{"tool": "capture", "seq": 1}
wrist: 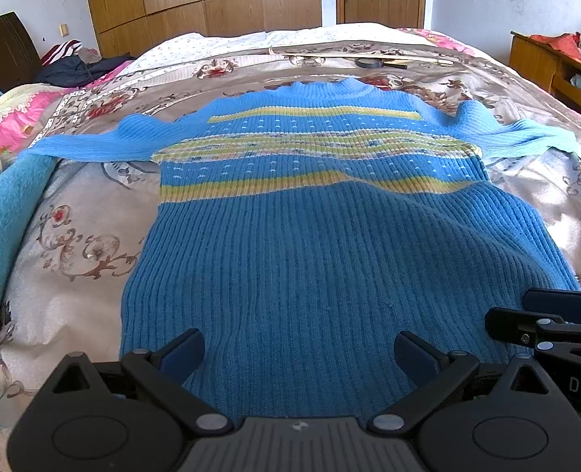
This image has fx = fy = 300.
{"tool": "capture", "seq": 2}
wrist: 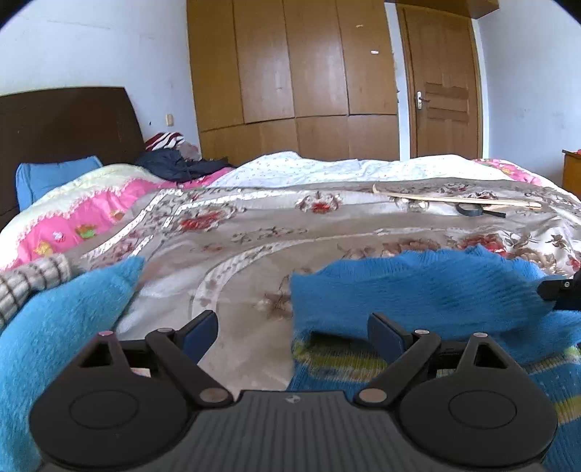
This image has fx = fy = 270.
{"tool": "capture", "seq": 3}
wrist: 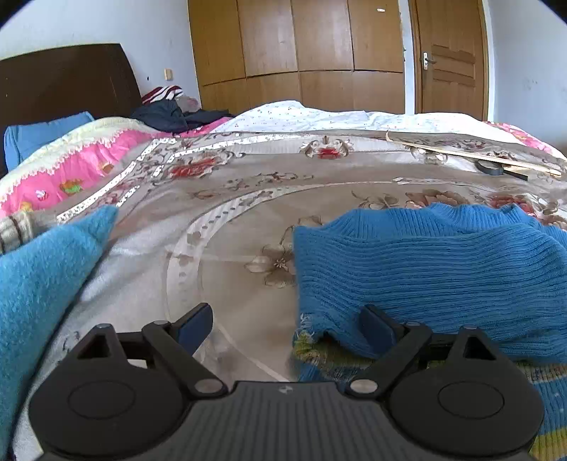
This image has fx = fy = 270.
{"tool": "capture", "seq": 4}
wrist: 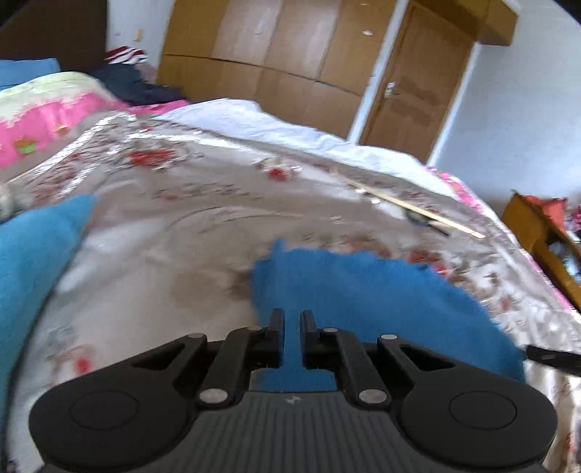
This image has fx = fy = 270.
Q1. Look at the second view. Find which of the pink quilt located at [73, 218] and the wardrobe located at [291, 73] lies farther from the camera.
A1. Of the pink quilt located at [73, 218] and the wardrobe located at [291, 73], the more remote from the camera is the wardrobe.

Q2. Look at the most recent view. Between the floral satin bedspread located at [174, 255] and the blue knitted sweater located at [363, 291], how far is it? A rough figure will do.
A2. A straight line from the blue knitted sweater located at [363, 291] to the floral satin bedspread located at [174, 255] would be 8 inches long.

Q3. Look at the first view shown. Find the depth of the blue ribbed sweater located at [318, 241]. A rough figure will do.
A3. The distance between the lens and the blue ribbed sweater located at [318, 241] is 8 inches.

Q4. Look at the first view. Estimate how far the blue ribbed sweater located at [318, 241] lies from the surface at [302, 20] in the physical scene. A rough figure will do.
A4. The estimated distance from the blue ribbed sweater located at [318, 241] to the surface at [302, 20] is 89 inches.

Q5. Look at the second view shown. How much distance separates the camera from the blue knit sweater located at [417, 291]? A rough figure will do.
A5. Along the camera's viewing axis, the blue knit sweater located at [417, 291] is 10 inches out.

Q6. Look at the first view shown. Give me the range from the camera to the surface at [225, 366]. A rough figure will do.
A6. As far as I can tell, the surface at [225, 366] is 6 inches from the camera.

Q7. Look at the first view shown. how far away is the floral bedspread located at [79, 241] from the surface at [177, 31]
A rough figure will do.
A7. Straight-line distance, the surface at [177, 31] to the floral bedspread located at [79, 241]: 85 inches.

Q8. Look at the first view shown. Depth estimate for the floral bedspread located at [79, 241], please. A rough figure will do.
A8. The floral bedspread located at [79, 241] is at a depth of 9 inches.

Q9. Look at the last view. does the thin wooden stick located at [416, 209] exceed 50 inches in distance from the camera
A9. no

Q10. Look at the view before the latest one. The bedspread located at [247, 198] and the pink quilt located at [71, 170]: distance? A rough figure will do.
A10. The segment joining the bedspread located at [247, 198] and the pink quilt located at [71, 170] has a length of 19 inches.

